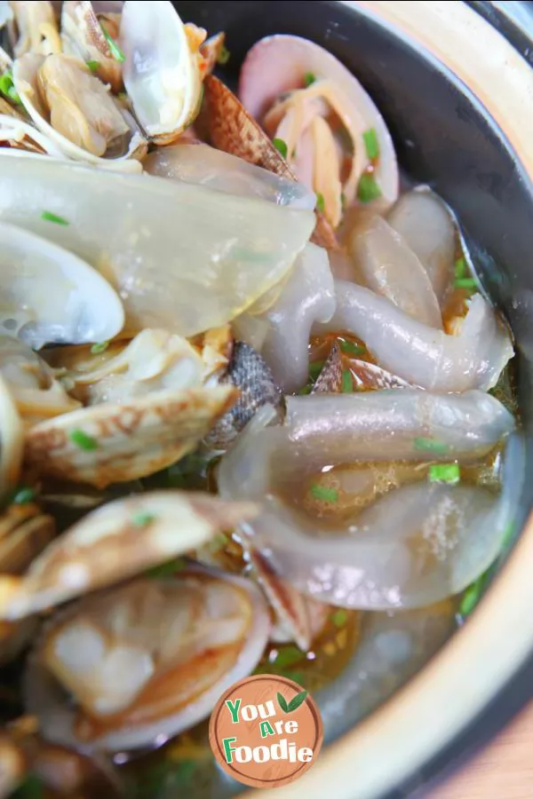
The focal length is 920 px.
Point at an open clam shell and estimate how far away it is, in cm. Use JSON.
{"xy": [145, 660], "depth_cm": 13.5}
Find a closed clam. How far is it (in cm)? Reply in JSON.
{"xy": [126, 436], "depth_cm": 14.2}
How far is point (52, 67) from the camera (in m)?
0.19
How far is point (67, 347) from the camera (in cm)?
17.4
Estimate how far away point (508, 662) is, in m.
0.14
